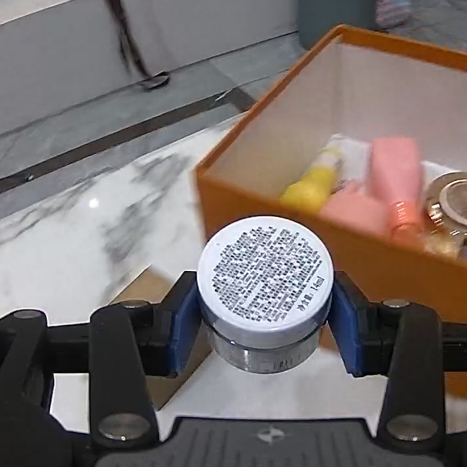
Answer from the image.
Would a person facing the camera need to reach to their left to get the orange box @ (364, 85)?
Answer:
yes
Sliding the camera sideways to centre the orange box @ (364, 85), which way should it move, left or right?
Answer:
right
